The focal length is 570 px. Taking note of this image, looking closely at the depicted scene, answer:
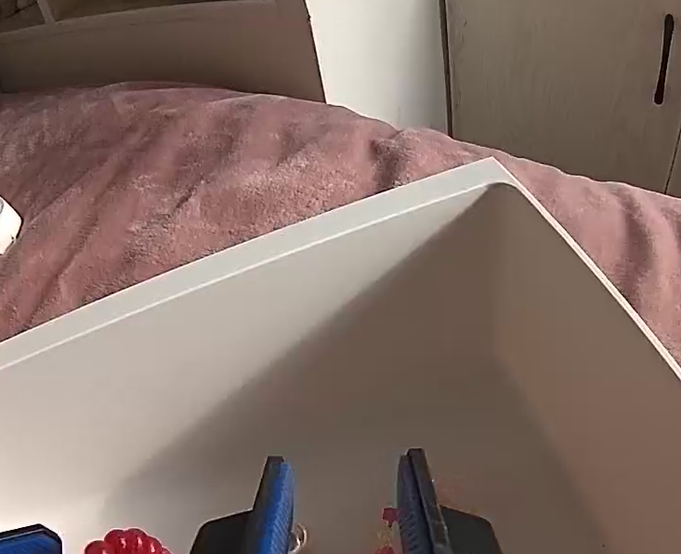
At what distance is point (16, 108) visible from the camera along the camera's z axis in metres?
0.57

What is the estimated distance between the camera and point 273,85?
540 millimetres

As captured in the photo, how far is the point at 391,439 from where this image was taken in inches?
9.44

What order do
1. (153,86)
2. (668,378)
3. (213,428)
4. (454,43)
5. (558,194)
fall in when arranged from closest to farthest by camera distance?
1. (668,378)
2. (213,428)
3. (558,194)
4. (153,86)
5. (454,43)

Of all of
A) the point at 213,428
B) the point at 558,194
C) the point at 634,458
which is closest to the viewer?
the point at 634,458

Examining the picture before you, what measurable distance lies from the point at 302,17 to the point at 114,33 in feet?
0.82

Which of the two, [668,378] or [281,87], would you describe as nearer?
[668,378]

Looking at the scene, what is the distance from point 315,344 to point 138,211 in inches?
8.50

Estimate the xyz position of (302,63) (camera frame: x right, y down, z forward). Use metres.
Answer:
(-0.035, -0.199, 0.508)

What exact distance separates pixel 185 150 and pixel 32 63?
17.49 inches

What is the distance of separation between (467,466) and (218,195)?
231 mm

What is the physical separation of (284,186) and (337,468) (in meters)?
0.19

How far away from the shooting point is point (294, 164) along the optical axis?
0.37 meters

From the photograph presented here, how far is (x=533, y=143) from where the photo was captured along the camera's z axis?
0.84 meters

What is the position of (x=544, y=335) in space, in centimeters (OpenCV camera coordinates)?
(7.5, 2.1, 20.1)

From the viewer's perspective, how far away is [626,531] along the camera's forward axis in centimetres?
16.9

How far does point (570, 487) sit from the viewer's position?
0.21 metres

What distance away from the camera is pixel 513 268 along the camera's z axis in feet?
0.68

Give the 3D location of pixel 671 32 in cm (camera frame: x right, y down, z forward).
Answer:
(41.8, -32.3, 59.6)

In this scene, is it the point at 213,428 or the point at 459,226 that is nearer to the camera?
the point at 459,226

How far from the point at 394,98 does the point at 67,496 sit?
58.2 centimetres

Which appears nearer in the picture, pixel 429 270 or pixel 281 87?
pixel 429 270

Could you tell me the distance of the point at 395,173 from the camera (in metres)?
0.36
